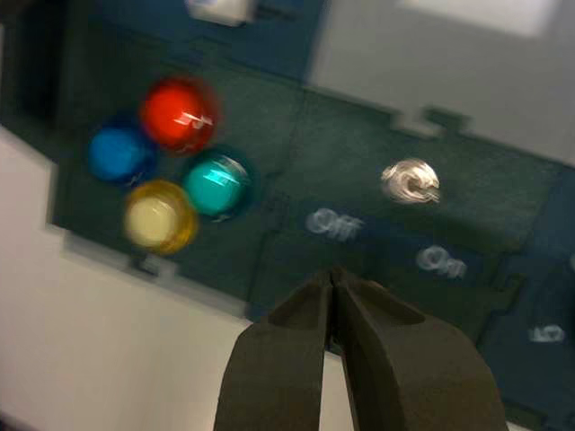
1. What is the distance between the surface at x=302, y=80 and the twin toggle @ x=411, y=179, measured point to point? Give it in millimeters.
approximately 58mm
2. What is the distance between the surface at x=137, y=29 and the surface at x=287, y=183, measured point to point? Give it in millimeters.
approximately 90mm
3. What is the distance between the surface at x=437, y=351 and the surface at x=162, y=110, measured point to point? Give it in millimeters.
approximately 136mm
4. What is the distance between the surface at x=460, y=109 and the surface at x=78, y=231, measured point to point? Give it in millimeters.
approximately 181mm
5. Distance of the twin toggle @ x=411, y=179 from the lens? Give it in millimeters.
approximately 147mm
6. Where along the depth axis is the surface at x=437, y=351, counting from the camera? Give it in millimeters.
approximately 75mm
